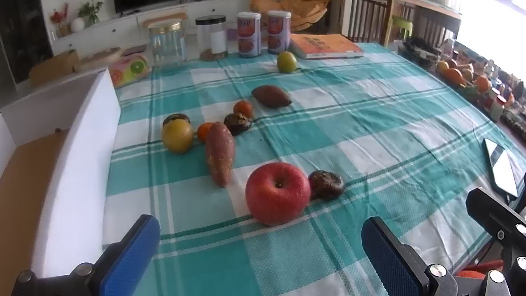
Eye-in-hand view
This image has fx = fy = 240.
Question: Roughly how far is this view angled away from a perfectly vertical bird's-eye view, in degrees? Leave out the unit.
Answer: 49

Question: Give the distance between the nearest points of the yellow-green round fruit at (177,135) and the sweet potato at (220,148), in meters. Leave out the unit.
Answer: 0.03

